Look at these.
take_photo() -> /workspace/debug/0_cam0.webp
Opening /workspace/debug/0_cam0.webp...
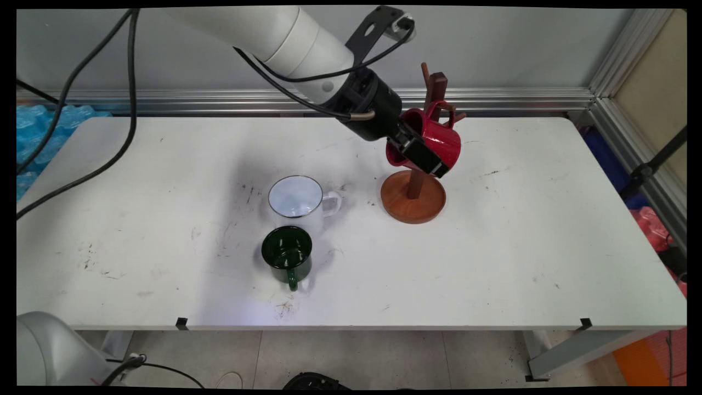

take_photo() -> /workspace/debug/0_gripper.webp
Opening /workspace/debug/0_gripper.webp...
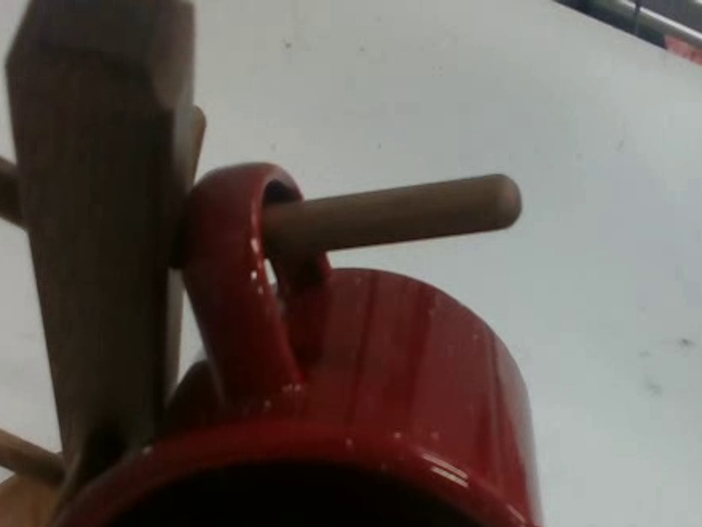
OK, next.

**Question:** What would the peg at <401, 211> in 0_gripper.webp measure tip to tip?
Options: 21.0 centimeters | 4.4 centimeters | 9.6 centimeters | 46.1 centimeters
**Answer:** 4.4 centimeters

